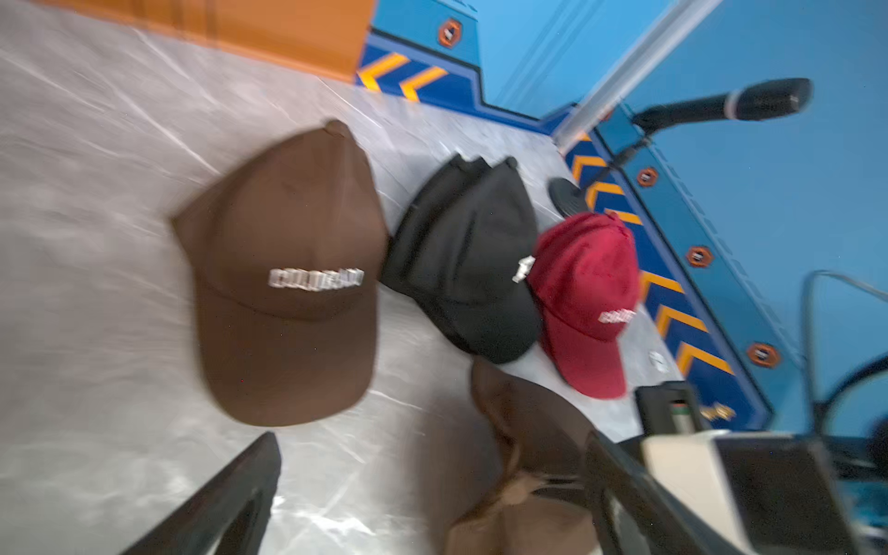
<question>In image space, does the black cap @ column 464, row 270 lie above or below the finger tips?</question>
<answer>above</answer>
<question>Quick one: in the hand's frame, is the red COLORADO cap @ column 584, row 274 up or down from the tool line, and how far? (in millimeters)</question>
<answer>104 millimeters down</answer>
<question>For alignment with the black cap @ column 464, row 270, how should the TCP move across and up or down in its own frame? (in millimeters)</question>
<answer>33 millimeters right / 68 millimeters down</answer>
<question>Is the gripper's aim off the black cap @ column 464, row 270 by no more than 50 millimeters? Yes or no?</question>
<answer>no</answer>
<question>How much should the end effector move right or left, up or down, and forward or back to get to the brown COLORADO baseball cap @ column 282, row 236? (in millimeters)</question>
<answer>117 millimeters left / 3 millimeters up / 164 millimeters forward</answer>
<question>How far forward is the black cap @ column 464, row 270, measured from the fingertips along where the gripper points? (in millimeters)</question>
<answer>250 millimeters</answer>
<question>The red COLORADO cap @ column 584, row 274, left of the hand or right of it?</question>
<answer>right</answer>
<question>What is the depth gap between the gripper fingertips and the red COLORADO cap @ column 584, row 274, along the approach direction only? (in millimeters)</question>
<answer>310 millimeters</answer>
